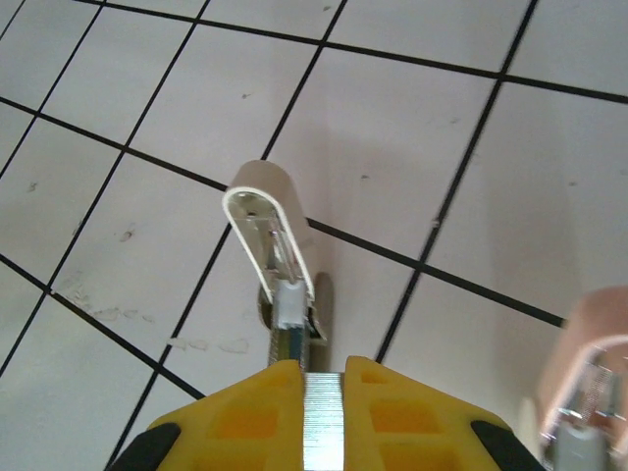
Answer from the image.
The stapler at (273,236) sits 145 mm from the camera.
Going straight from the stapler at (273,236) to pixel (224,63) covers 153 mm.
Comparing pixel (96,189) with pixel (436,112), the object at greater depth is pixel (96,189).
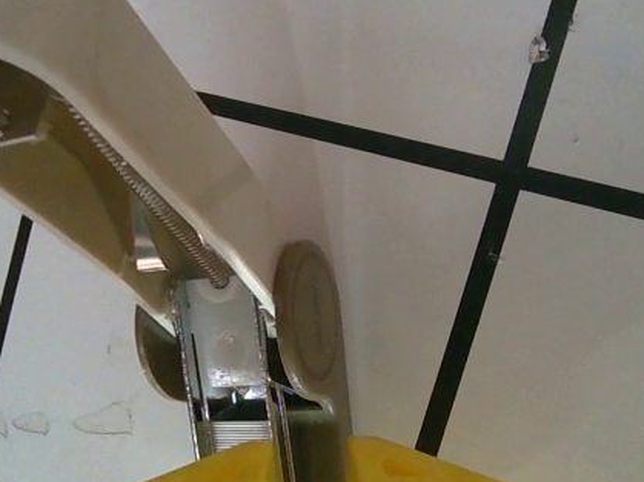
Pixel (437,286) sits 106 mm from the camera.
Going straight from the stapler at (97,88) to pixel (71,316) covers 86 mm.
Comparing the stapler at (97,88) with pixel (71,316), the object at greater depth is pixel (71,316).
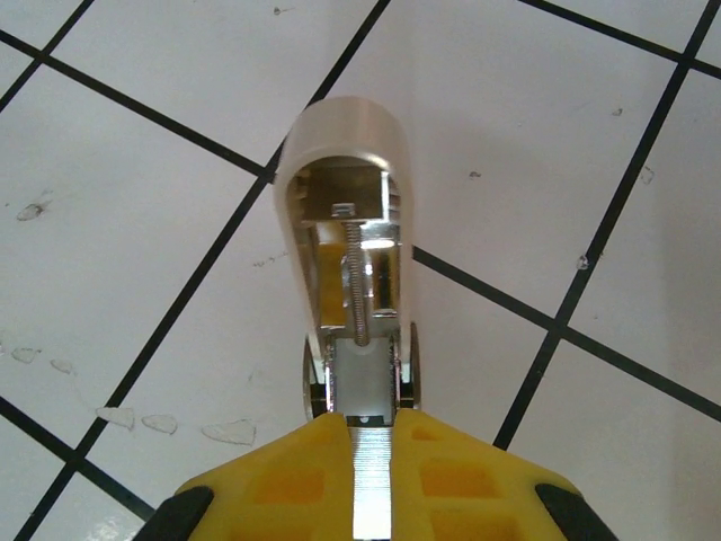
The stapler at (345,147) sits 60 mm from the camera.
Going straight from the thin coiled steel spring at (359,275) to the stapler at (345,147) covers 30 mm.
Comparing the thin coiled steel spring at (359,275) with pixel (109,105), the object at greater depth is pixel (109,105).
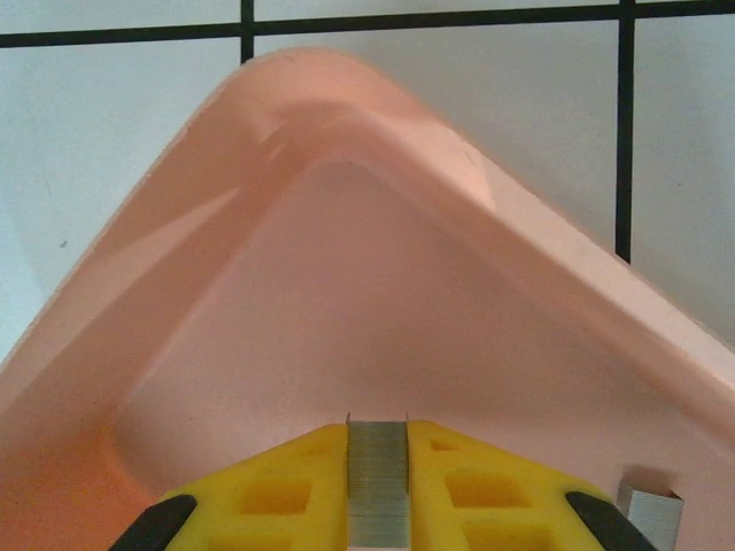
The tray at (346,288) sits 123 mm from the camera.
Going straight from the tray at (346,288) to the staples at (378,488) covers 52 mm.
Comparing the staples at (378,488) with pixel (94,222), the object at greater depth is pixel (94,222).
